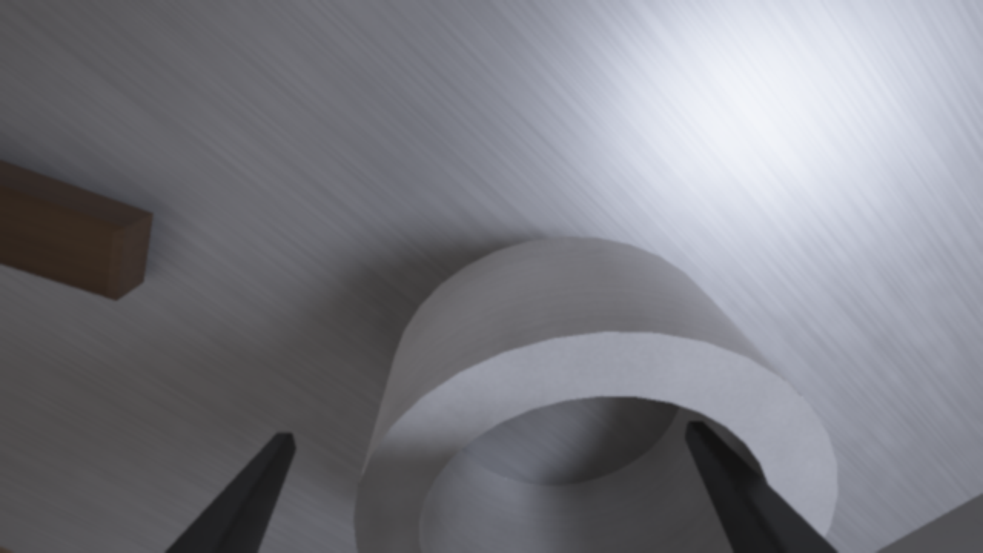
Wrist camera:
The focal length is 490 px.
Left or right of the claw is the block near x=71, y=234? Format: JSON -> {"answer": "left"}
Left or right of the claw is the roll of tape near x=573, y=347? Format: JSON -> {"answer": "right"}
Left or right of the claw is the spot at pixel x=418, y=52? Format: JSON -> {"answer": "left"}
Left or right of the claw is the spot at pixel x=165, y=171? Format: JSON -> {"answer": "left"}
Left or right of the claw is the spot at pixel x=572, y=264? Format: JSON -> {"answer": "right"}
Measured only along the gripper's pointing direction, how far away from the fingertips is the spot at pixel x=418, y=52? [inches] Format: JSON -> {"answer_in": 1.1}
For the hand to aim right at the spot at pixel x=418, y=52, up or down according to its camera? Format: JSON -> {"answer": "up"}
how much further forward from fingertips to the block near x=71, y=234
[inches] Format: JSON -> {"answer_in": 0.5}
